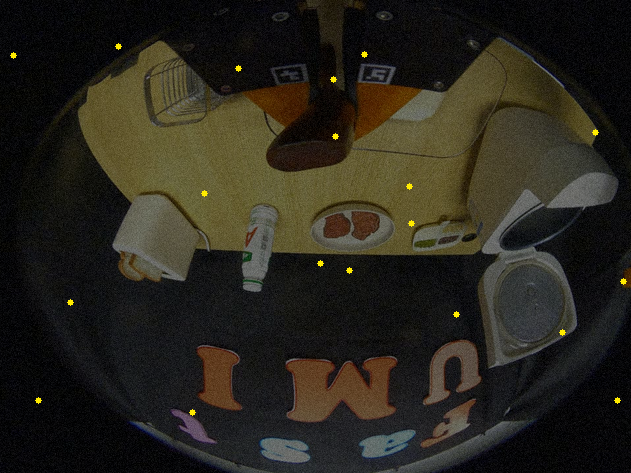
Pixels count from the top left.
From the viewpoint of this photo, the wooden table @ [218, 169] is 33.8 cm away.
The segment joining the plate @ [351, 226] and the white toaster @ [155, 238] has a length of 46.4 cm.
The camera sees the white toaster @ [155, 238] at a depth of 34.8 cm.
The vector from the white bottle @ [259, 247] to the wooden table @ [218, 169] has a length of 18.4 cm.
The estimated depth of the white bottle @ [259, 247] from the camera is 39.9 cm.
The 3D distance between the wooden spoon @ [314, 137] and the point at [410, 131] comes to 27.4 cm.
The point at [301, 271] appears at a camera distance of 73.6 cm.
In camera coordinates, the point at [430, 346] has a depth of 58.0 cm.
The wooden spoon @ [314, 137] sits 6.8 cm from the camera.
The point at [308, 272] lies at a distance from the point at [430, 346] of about 55.3 cm.
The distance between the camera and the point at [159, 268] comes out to 38.1 cm.
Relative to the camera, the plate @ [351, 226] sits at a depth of 52.3 cm.
